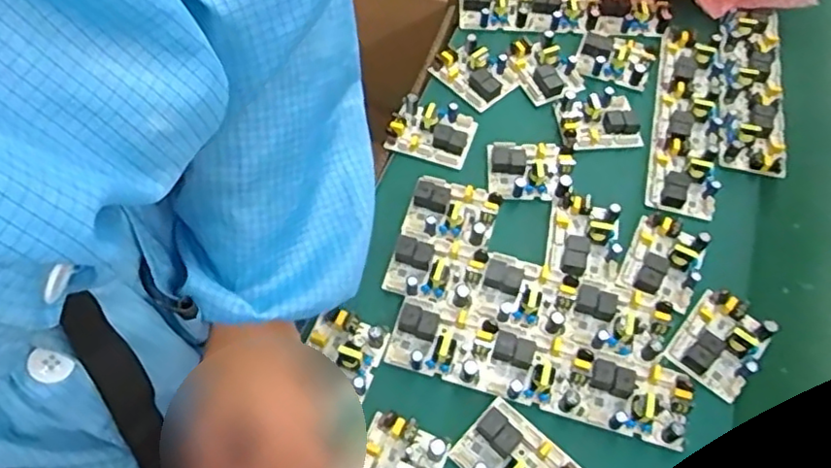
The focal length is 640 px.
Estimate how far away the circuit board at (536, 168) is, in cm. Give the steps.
Endpoints: (487, 162), (576, 163)
Physical size ~ 8.5 cm
Size in pixels = sqrt((576 - 487)**2 + (163 - 162)**2) = 89 px
Distance from the camera = focal length * physical size / size in pixels = 640 * 8.5 / 89 = 61.1 cm
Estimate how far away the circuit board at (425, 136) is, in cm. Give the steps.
Endpoints: (392, 118), (472, 141)
Physical size ~ 8.3 cm
Size in pixels = sqrt((472 - 392)**2 + (141 - 118)**2) = 83 px
Distance from the camera = focal length * physical size / size in pixels = 640 * 8.3 / 83 = 64.0 cm
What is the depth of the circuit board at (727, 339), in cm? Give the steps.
Endpoints: (745, 303), (692, 378)
Physical size ~ 7.6 cm
Size in pixels = sqrt((745 - 692)**2 + (378 - 303)**2) = 92 px
Distance from the camera = focal length * physical size / size in pixels = 640 * 7.6 / 92 = 52.9 cm
